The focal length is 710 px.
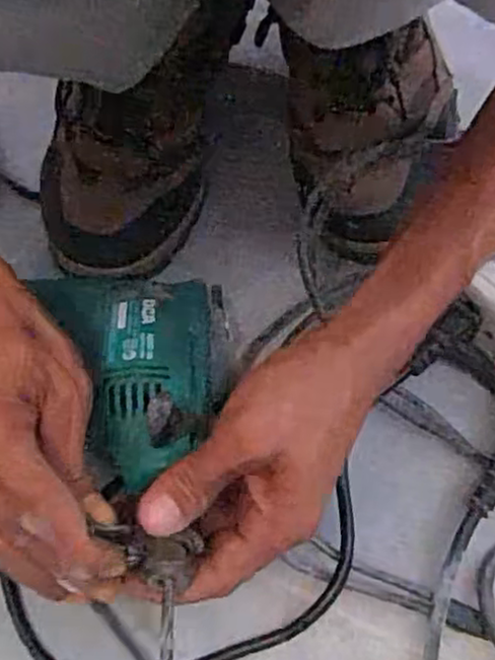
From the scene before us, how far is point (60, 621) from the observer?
37.1cm

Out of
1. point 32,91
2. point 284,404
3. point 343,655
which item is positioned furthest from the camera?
point 32,91

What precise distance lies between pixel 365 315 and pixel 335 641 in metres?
0.162

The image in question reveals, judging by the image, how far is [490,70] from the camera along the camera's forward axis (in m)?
0.537

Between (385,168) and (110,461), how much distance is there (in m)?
0.232

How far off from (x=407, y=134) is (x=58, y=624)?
334mm

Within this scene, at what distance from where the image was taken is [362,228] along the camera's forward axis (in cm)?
42.2

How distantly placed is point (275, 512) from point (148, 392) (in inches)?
3.35

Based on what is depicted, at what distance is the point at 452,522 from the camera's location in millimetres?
359

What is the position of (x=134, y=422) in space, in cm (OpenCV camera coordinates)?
(-5.1, 4.2, 32.1)

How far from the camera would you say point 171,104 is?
1.387 ft

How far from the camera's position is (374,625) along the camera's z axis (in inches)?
13.24

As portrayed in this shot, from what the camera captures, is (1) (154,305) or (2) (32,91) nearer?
(1) (154,305)

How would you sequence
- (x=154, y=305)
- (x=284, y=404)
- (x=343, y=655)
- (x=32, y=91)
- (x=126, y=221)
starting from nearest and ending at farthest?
1. (x=284, y=404)
2. (x=343, y=655)
3. (x=154, y=305)
4. (x=126, y=221)
5. (x=32, y=91)

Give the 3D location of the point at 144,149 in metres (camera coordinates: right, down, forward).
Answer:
(-0.060, -0.105, 0.428)

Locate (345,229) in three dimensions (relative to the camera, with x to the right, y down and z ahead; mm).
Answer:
(57, -58, 425)

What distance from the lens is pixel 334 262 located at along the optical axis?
0.425 meters

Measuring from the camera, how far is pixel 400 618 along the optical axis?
335 millimetres

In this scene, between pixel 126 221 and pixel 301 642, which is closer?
pixel 301 642

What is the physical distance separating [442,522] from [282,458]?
0.131 meters

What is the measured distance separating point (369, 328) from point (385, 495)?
122mm

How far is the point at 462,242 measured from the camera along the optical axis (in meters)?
0.286

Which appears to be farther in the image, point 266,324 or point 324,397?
point 266,324
